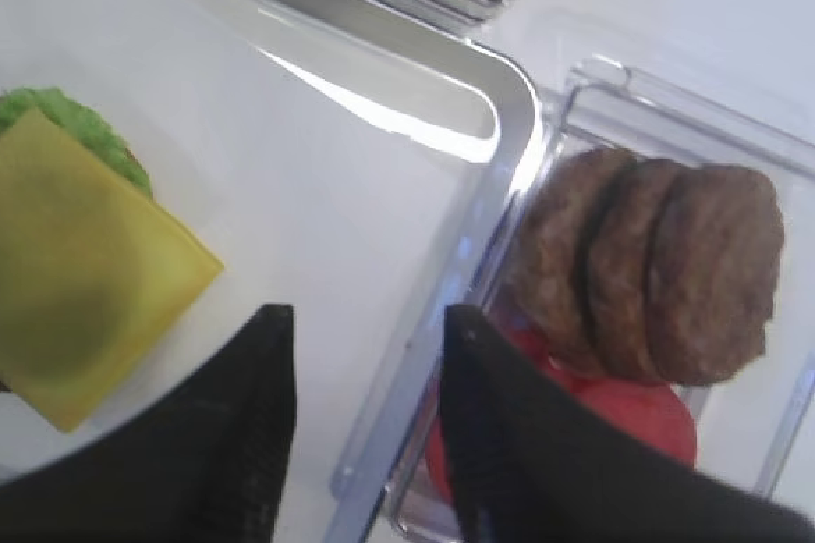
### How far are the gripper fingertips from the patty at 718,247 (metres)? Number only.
0.192

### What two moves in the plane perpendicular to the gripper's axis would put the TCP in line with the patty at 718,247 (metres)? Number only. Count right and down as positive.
(0.131, 0.032)

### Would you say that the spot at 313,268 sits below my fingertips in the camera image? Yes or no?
No

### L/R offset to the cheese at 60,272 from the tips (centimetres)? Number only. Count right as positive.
-11.3

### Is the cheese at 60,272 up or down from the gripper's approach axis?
down

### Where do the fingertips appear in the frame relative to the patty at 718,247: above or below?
Below

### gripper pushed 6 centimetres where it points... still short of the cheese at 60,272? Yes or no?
Yes

